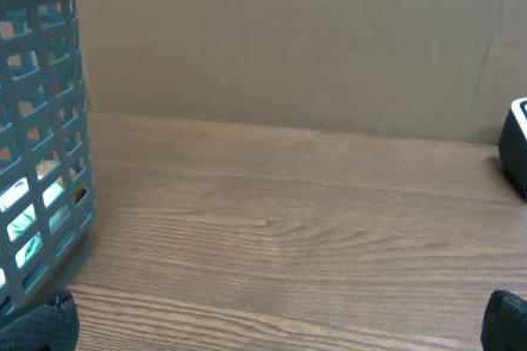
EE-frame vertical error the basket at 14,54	Up by 3.9 centimetres.
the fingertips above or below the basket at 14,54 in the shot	Below.
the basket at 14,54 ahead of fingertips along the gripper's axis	15.4 centimetres.
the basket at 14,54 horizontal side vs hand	Left.
